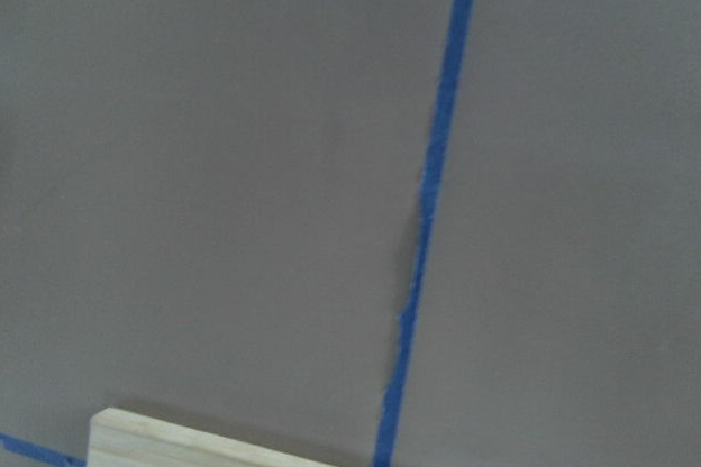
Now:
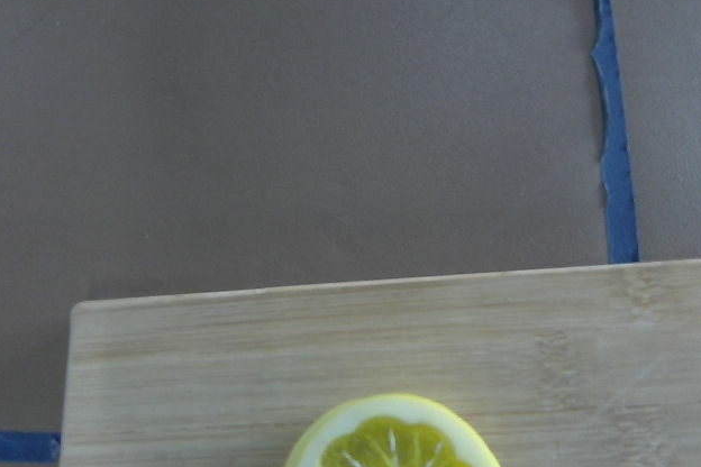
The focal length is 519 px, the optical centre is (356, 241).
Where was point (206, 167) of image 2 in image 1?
[151, 323]
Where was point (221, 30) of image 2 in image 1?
[167, 227]
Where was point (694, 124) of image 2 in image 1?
[452, 378]
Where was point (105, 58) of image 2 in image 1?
[95, 228]
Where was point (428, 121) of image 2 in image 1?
[287, 329]
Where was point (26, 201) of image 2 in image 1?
[50, 315]
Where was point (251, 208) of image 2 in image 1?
[175, 356]
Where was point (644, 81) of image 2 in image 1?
[429, 340]
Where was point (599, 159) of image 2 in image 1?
[384, 385]
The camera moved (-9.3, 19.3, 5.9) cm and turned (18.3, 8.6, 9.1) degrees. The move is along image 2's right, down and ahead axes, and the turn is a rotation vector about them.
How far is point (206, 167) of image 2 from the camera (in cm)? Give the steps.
Same point in image 1: (151, 323)
Lens distortion: small
Without the rotation = (151, 323) rotated by (-18.3, -8.6, -9.1) degrees = (54, 571)
Shift in y = 571 - 167 = 404 px
Pixels from centre = 571 - 241 = 330 px
Depth = (focal length · move down - pixels from centre · move ahead) / shift = (519 · 19.3 - 330 · 5.9) / 404 = (10016.7 - 1947) / 404 = 8069.7 / 404 = 20.0 cm
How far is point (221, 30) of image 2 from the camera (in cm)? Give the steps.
Same point in image 1: (167, 227)
Lens distortion: small
Without the rotation = (167, 227) rotated by (-18.3, -8.6, -9.1) degrees = (73, 444)
Shift in y = 444 - 30 = 414 px
Pixels from centre = 444 - 241 = 203 px
Depth = (focal length · move down - pixels from centre · move ahead) / shift = (519 · 19.3 - 203 · 5.9) / 414 = (10016.7 - 1197.7) / 414 = 8819 / 414 = 21.3 cm
